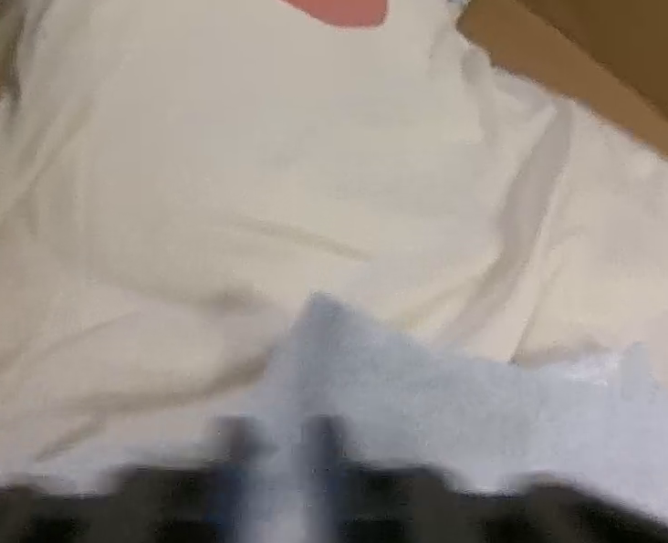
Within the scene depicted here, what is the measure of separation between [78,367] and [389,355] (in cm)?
7.7

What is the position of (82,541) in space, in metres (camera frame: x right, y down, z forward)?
(-0.030, 0.034, 0.074)

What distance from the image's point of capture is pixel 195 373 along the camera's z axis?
168mm

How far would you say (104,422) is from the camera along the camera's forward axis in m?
0.15

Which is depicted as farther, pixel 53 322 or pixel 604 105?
pixel 604 105

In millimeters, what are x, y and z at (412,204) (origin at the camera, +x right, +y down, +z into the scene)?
(28, -23, 235)

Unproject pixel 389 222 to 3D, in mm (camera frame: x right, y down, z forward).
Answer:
(19, -17, 226)

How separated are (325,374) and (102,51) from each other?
0.13 metres

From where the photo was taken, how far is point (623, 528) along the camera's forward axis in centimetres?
8.0

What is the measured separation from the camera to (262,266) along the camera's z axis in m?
0.20

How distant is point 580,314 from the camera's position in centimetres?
24.5

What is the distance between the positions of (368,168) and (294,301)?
0.214 ft

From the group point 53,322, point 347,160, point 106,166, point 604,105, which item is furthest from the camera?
point 604,105

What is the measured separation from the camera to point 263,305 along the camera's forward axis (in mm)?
188

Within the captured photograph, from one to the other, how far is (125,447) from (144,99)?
110 mm

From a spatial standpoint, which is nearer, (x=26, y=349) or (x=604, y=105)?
(x=26, y=349)

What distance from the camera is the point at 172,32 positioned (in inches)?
8.47

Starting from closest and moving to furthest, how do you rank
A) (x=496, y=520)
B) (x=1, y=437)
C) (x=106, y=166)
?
(x=496, y=520)
(x=1, y=437)
(x=106, y=166)

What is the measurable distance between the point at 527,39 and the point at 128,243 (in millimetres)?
379

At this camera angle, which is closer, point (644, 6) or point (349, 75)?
point (349, 75)

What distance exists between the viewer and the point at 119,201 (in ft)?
0.60

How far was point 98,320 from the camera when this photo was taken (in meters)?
0.16
